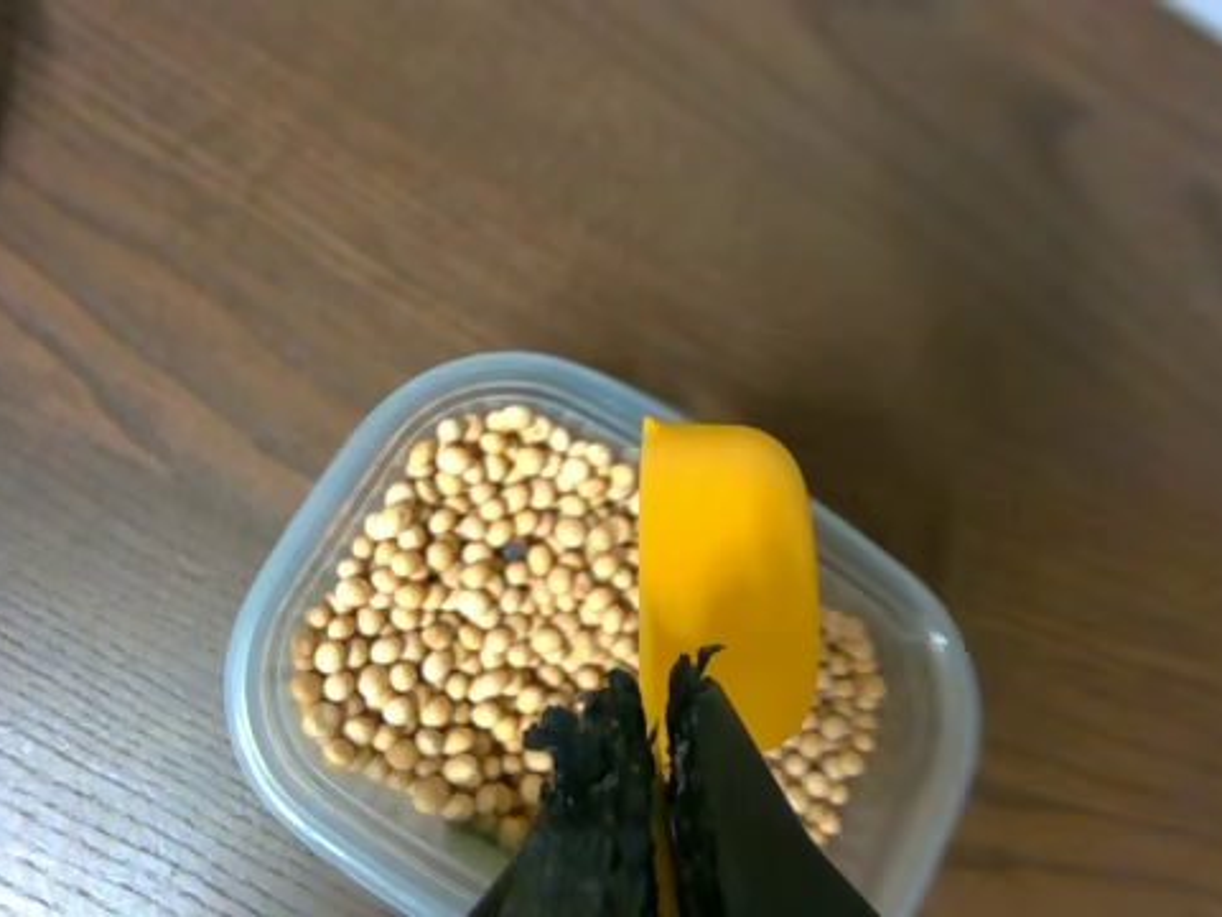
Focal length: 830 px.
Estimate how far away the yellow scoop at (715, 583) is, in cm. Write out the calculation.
Real size ≈ 2.9 cm
Edges: (640, 583), (815, 583)
Size in the image = 815 - 640 = 175 px
Distance = focal length × real size / size in the image = 830 × 2.9 / 175 = 13.8 cm
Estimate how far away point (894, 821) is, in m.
0.193
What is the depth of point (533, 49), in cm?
27.8
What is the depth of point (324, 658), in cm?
18.0
